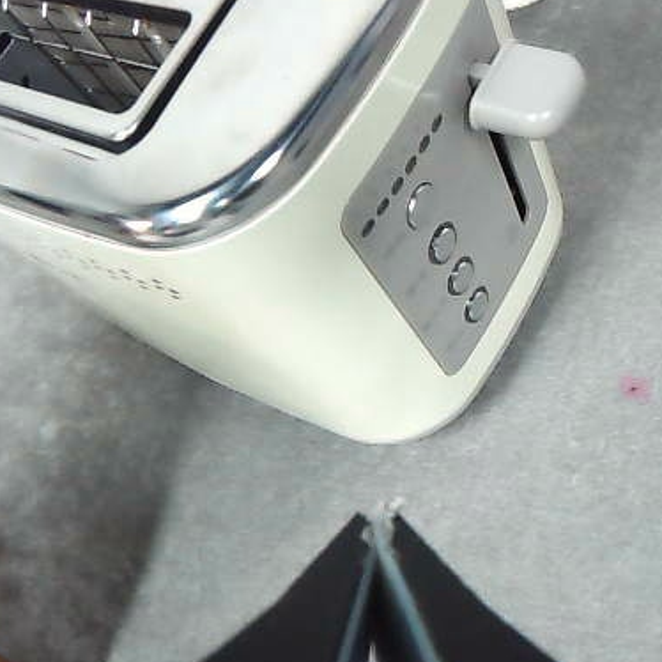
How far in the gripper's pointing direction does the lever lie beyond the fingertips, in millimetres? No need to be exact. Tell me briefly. 126 millimeters forward.
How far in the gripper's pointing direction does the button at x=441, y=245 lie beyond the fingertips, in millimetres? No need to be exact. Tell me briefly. 141 millimeters forward.
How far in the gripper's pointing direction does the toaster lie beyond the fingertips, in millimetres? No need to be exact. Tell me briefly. 88 millimeters forward.
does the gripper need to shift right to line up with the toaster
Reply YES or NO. NO
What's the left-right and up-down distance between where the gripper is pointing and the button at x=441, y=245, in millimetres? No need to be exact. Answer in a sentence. Move the gripper 17 millimeters to the right and 18 millimeters up.
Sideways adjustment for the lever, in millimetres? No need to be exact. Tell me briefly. Maybe 40 millimeters to the right.
